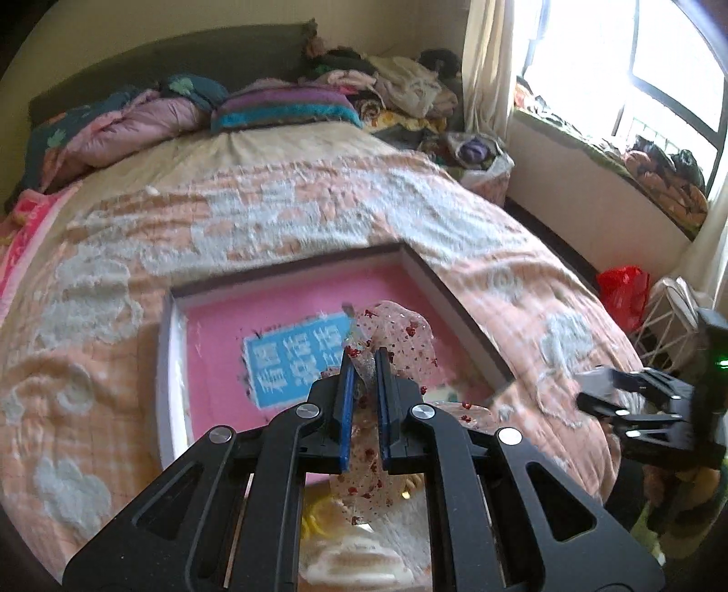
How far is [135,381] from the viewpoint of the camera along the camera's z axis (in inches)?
8.11

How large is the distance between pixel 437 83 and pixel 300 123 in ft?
3.657

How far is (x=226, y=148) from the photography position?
72.4cm

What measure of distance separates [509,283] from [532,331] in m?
0.091

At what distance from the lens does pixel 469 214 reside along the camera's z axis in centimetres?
52.5

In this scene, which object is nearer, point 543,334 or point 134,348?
point 134,348

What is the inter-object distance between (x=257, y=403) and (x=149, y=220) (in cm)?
41.7

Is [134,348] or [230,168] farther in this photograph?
[230,168]

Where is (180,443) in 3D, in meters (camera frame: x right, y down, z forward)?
(-0.153, 0.129, 0.172)

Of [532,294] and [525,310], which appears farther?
[532,294]

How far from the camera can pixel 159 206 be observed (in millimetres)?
429

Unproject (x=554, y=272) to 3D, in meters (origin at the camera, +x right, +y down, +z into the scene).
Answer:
(0.335, -0.031, 0.406)

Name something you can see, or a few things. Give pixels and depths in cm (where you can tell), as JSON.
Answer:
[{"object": "pink-lined tray", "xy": [171, 364], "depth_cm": 21.7}, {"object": "red bag", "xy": [624, 292]}]

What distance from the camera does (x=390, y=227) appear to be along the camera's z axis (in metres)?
0.452

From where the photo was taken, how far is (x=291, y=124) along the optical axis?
945 mm

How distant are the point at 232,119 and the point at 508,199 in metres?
1.672

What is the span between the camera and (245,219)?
432 millimetres

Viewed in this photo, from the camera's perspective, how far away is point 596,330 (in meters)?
0.337
